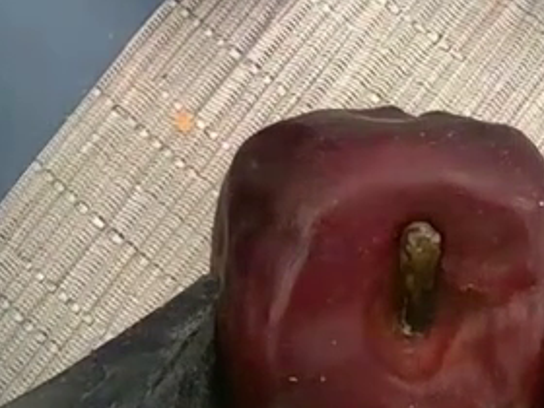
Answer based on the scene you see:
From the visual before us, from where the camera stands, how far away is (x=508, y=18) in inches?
6.25

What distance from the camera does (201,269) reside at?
0.164 meters

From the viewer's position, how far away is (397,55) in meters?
0.161

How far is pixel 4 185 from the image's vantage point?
0.558 ft

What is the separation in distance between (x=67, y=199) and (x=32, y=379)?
0.153ft

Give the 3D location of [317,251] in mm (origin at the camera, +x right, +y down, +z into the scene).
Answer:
(6, 6, 85)

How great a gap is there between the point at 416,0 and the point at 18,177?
0.114 meters

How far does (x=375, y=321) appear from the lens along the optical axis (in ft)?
0.281

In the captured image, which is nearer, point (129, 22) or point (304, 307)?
point (304, 307)

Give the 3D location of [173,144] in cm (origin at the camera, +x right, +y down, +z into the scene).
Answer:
(-2.5, -1.5, 16.7)

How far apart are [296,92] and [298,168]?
0.079 metres

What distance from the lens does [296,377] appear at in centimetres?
8.4

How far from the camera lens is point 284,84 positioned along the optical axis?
164mm

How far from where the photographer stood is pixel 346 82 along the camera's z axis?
0.162 meters

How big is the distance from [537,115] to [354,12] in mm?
55

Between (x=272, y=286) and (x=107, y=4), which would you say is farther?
(x=107, y=4)
